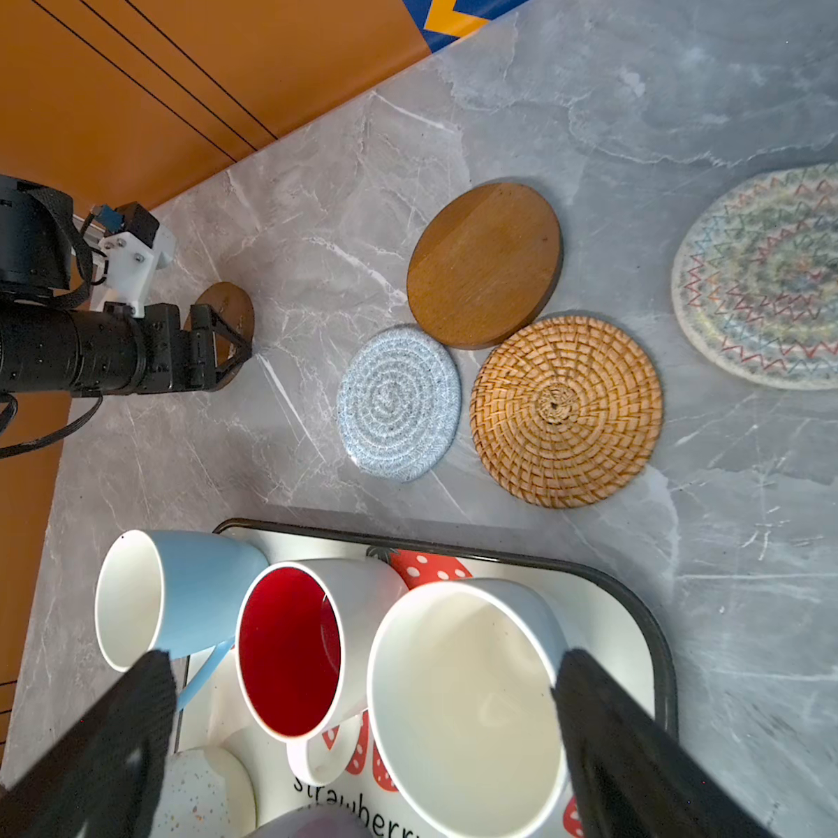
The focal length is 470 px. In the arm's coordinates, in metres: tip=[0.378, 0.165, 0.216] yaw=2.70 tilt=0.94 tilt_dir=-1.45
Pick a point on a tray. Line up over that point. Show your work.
Tray: at (607, 621)
Where the gripper would land: (527, 618)
Offset right in the picture ≈ 0.011 m
Offset up in the picture ≈ -0.009 m
Picture right, in the arm's axes = (cos(yaw), sin(yaw)) = (cos(2.70), sin(2.70)) = (-0.904, 0.427)
Picture up, in the arm's axes = (-sin(yaw), cos(yaw)) = (-0.427, -0.904)
Move = offset right × picture right + offset up × picture up = 0.011 × (-0.904, 0.427) + (-0.009) × (-0.427, -0.904) = (-0.006, 0.013) m
New position = tip + move = (0.378, 0.165) + (-0.006, 0.013) = (0.372, 0.178) m
Distance to move = √((-0.006)² + 0.013²) = 0.014 m
Lined up already (within 0.02 m)? 0.014 < 0.02, so yes
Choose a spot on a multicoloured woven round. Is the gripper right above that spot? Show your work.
Multicoloured woven round: at (827, 274)
Where the gripper would land: (527, 618)
Offset right in the picture ≈ 0.123 m
Offset up in the picture ≈ 0.137 m
Picture right, in the arm's axes = (cos(yaw), sin(yaw)) = (cos(2.70), sin(2.70)) = (-0.904, 0.427)
Picture up, in the arm's axes = (-sin(yaw), cos(yaw)) = (-0.427, -0.904)
Move = offset right × picture right + offset up × picture up = 0.123 × (-0.904, 0.427) + 0.137 × (-0.427, -0.904) = (-0.170, -0.071) m
New position = tip + move = (0.378, 0.165) + (-0.170, -0.071) = (0.208, 0.094) m
Distance to move = √((-0.170)² + (-0.071)²) = 0.184 m
Lined up (within 0.02 m)? 0.184 ≥ 0.02, so no
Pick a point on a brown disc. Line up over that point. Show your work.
Brown disc: at (482, 274)
Where the gripper would land: (527, 618)
Offset right in the picture ≈ -0.040 m
Offset up in the picture ≈ 0.191 m
Picture right, in the arm's axes = (cos(yaw), sin(yaw)) = (cos(2.70), sin(2.70)) = (-0.904, 0.427)
Picture up, in the arm's axes = (-sin(yaw), cos(yaw)) = (-0.427, -0.904)
Move = offset right × picture right + offset up × picture up = -0.040 × (-0.904, 0.427) + 0.191 × (-0.427, -0.904) = (-0.045, -0.190) m
New position = tip + move = (0.378, 0.165) + (-0.045, -0.190) = (0.333, -0.025) m
Distance to move = √((-0.045)² + (-0.190)²) = 0.195 m
Lined up already (within 0.02 m)? 0.195 ≥ 0.02, so no
